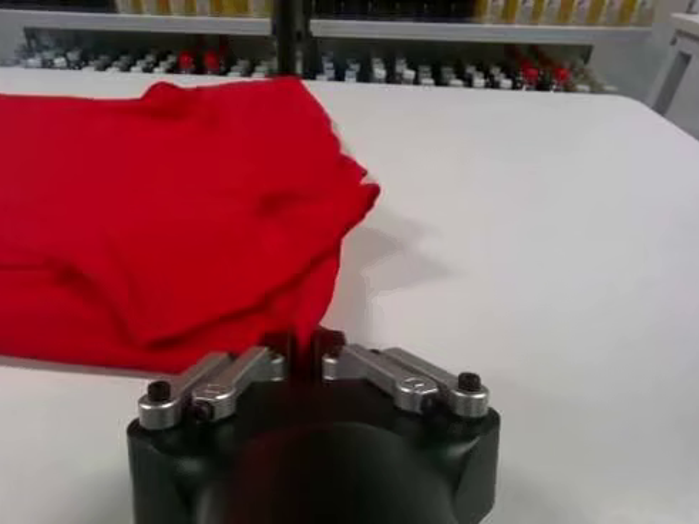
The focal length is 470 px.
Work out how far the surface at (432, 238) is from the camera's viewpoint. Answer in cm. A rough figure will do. 33 cm
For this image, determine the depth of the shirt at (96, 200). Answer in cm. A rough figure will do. 33 cm
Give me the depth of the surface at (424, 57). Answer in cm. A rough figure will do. 150 cm
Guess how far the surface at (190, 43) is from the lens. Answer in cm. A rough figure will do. 144 cm
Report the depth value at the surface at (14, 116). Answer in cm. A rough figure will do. 45 cm
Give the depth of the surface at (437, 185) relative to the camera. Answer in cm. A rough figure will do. 39 cm
